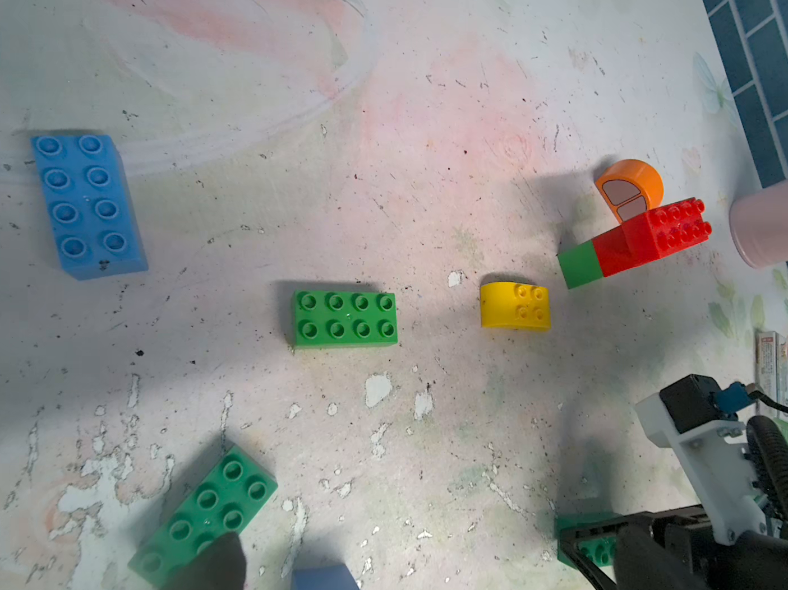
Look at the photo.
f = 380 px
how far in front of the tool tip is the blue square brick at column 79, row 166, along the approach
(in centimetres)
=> 13.9
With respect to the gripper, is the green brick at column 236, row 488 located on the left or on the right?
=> left
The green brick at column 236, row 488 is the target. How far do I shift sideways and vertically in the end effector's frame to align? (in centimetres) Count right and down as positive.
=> -10.0, 7.3
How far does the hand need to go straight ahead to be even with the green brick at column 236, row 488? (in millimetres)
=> 77
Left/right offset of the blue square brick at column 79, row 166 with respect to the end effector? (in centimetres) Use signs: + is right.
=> -17.4
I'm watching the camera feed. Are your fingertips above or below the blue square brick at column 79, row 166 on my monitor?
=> below
